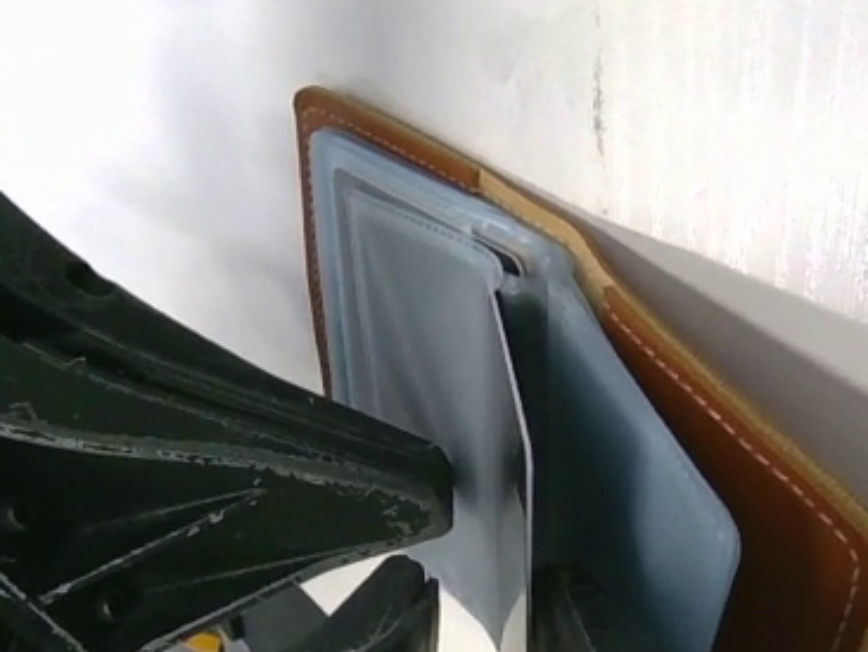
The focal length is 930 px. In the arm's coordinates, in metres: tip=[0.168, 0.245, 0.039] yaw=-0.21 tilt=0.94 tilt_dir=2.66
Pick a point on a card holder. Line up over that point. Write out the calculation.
Card holder: at (757, 570)
Where the gripper would land: (560, 530)
Offset right in the image ≈ 0.038 m
Offset up in the image ≈ 0.019 m (measured parallel to the ground, though from here the point appears below the landing spot)
Image right, in the arm's axes = (cos(yaw), sin(yaw)) = (cos(-0.21), sin(-0.21)) = (0.978, -0.208)
Image up, in the arm's axes = (-sin(yaw), cos(yaw)) = (0.208, 0.978)
Move = offset right · image right + offset up · image up = 0.038 · (0.978, -0.208) + 0.019 · (0.208, 0.978) = (0.041, 0.011) m
New position = tip + move = (0.168, 0.245) + (0.041, 0.011) = (0.209, 0.256) m
Length of the move = √(0.041² + 0.011²) = 0.042 m
Lined up to begin with (within 0.02 m)? 0.042 ≥ 0.02, so no
